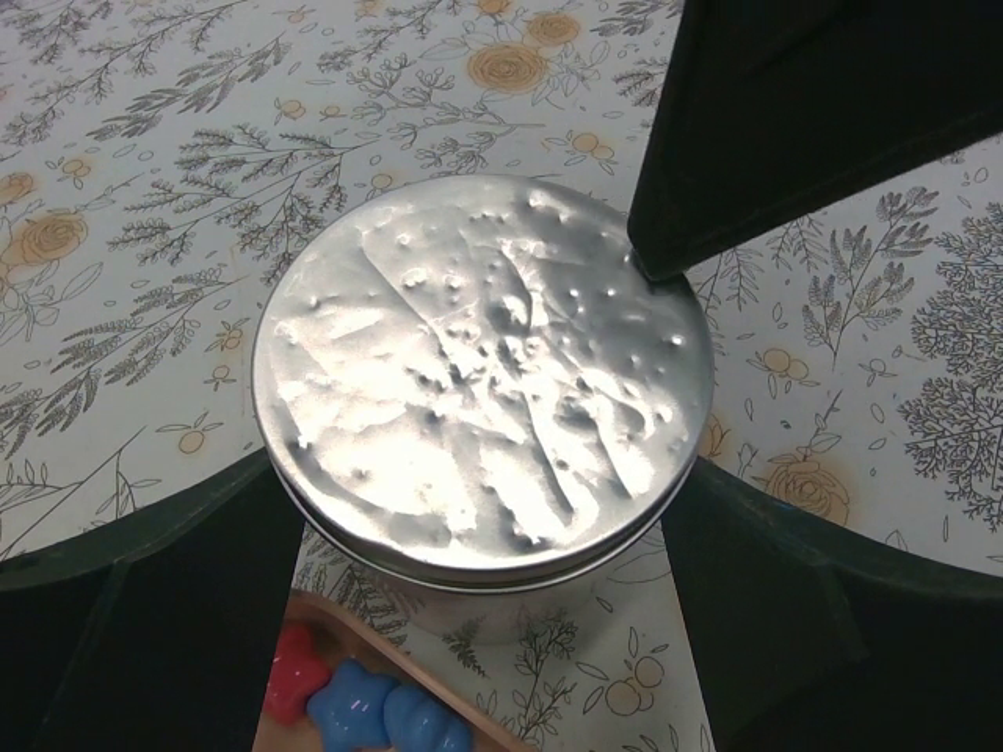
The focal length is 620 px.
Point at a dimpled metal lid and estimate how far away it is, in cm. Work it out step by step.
Pixel: (485, 367)
Opposite edges: (253, 383), (712, 383)
Span in the image = 712 - 253 = 459 px
True span ≈ 8.0 cm
Depth = focal length * true span / span in the image = 620 * 8.0 / 459 = 10.8 cm
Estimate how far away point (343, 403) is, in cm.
10.5
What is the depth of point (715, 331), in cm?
23.0
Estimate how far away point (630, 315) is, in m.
0.112
